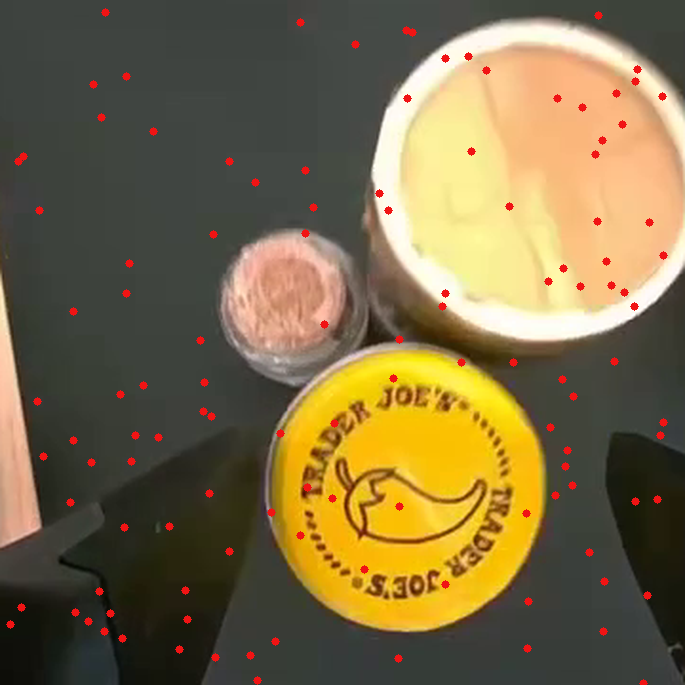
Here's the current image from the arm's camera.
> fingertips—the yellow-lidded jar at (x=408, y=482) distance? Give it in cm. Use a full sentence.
The yellow-lidded jar at (x=408, y=482) sits 0.9 cm from the gripper's fingertips.
